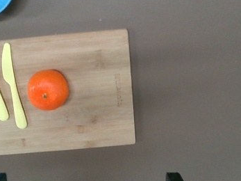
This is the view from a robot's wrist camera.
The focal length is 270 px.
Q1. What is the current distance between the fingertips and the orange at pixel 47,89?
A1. 32 centimetres.

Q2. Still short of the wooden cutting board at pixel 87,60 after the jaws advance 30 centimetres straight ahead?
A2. Yes.

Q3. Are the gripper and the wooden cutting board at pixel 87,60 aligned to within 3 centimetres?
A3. No.

